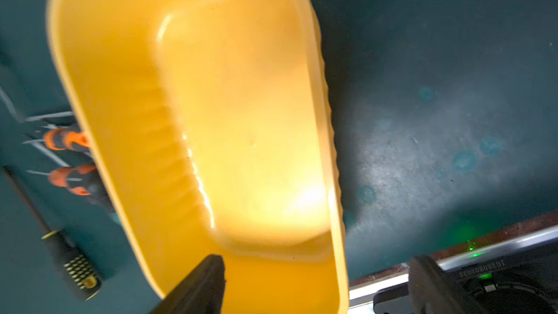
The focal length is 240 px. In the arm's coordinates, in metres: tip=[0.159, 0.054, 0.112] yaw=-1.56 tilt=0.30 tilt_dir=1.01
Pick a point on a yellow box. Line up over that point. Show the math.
Yellow box: pixel (185, 36)
Going straight down, the gripper lands at: (334, 209)
Error right in the image ≈ -0.136 m
Error up in the image ≈ 0.091 m
Image right, in the arm's axes = (cos(yaw), sin(yaw)) = (cos(-1.56), sin(-1.56)) = (0.011, -1.000)
Image up, in the arm's axes = (-sin(yaw), cos(yaw)) = (1.000, 0.011)
Move = error right × image right + error up × image up = -0.136 × (0.011, -1.000) + 0.091 × (1.000, 0.011) = (0.090, 0.137) m
New position = tip + move = (0.159, 0.054) + (0.090, 0.137) = (0.249, 0.191) m
Length of the move = √(0.090² + 0.137²) = 0.164 m
Already lined up (within 0.02 m)? 0.164 ≥ 0.02, so no
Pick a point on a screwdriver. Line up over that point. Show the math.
Screwdriver: pixel (74, 268)
Going straight down, the gripper lands at: (334, 209)
Error right in the image ≈ -0.353 m
Error up in the image ≈ -0.177 m
Image right, in the arm's axes = (cos(yaw), sin(yaw)) = (cos(-1.56), sin(-1.56)) = (0.011, -1.000)
Image up, in the arm's axes = (-sin(yaw), cos(yaw)) = (1.000, 0.011)
Move = error right × image right + error up × image up = -0.353 × (0.011, -1.000) + (-0.177) × (1.000, 0.011) = (-0.181, 0.351) m
New position = tip + move = (0.159, 0.054) + (-0.181, 0.351) = (-0.022, 0.405) m
Length of the move = √((-0.181)² + 0.351²) = 0.395 m
Already lined up (within 0.02 m)? 0.395 ≥ 0.02, so no
